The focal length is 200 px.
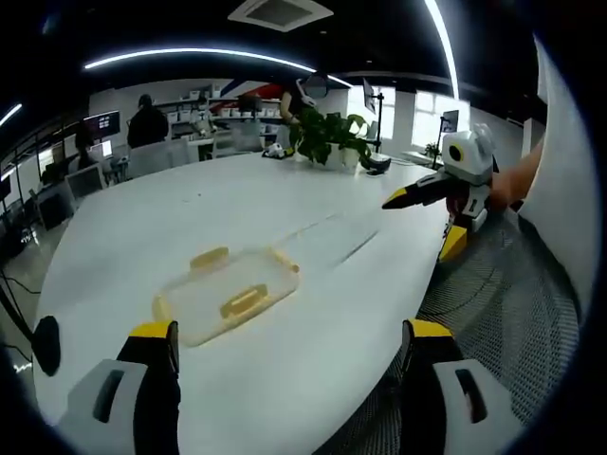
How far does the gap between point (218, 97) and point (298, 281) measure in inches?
181.79

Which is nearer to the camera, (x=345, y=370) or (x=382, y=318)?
(x=345, y=370)

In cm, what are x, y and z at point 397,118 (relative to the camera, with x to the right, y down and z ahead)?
(256.2, -290.7, 421.3)

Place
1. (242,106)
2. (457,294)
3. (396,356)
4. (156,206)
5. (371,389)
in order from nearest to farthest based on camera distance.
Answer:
(371,389) → (396,356) → (457,294) → (156,206) → (242,106)

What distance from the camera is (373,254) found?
13.03 inches

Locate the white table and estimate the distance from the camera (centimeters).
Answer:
(171, 218), 41.1 centimeters

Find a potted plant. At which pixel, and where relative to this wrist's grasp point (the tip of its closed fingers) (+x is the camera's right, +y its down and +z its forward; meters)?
[327, 138], offset (0.118, -0.424, 0.643)

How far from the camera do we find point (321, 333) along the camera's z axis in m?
0.197

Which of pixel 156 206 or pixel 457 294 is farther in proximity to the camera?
pixel 156 206

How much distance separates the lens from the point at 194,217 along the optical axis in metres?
0.421

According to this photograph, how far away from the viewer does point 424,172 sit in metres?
1.200

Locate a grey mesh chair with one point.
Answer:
[503,303]

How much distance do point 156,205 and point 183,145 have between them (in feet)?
2.935

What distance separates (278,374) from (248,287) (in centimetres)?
12.5

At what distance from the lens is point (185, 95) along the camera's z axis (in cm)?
312.4

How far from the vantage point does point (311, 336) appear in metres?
0.194

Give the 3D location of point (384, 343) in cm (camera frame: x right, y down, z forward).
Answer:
(9.3, 12.6, 18.1)

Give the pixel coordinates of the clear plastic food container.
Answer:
(226, 296)

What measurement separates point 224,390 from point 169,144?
4.639ft

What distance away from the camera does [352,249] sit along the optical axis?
340 mm

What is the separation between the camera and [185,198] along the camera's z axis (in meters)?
0.523
